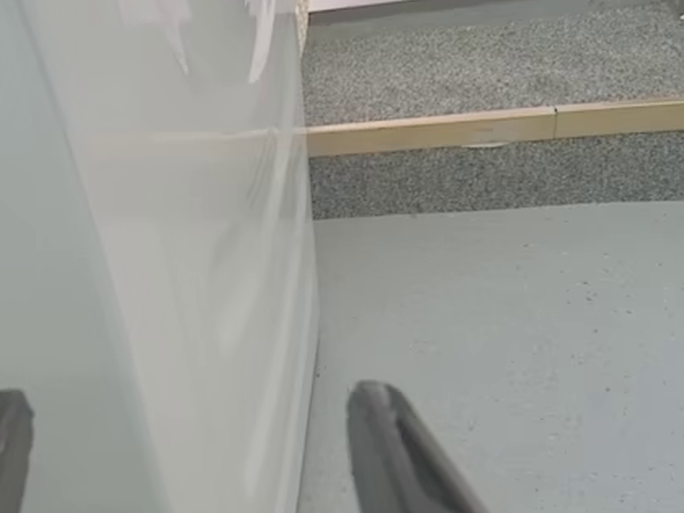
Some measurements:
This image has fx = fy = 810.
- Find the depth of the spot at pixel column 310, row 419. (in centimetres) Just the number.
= 71.7
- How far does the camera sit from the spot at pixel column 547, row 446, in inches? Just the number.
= 27.0
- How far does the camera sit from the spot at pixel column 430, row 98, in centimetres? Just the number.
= 98.0
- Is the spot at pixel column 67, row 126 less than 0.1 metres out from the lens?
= no
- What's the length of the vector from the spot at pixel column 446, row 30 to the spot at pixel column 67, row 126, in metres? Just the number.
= 1.021
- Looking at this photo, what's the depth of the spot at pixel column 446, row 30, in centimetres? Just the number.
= 115.2
